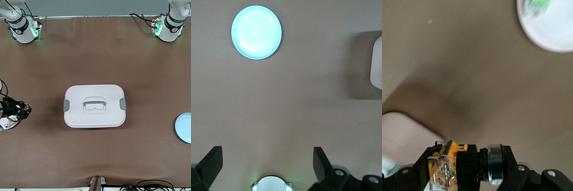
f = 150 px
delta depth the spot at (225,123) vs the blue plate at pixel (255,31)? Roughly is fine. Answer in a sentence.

The distance from the camera to the spot at (225,123) exceeds that to the blue plate at pixel (255,31) by 89 mm.

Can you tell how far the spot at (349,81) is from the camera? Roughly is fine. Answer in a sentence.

The distance from the camera to the spot at (349,81) is 625 mm.

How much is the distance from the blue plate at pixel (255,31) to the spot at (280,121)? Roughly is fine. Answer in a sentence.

The spot at (280,121) lies at a distance from the blue plate at pixel (255,31) of about 374 mm.

